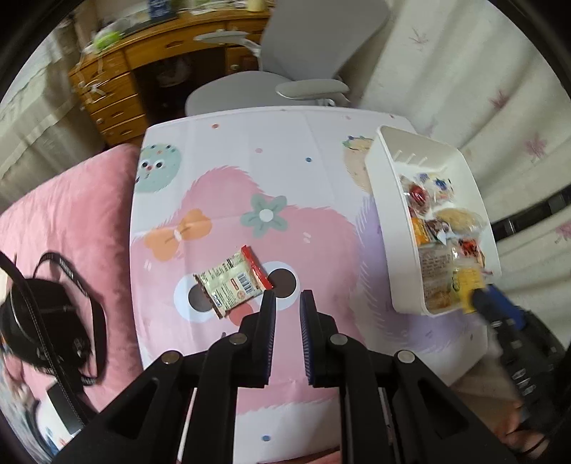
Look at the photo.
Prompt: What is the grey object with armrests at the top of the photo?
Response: A chair

Prompt: What's the distance to the red-edged snack packet at <234, 282> from the camera position? A rough figure will do.
Response: 30 cm

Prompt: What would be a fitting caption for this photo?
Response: A black gripper hangs over a patterned table with a lone packet and a white box of items.

Prompt: How much distance separates the camera from the cartoon-print table cover at <232, 143>? A rough figure will do.
Response: 38 cm

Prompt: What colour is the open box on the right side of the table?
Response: White

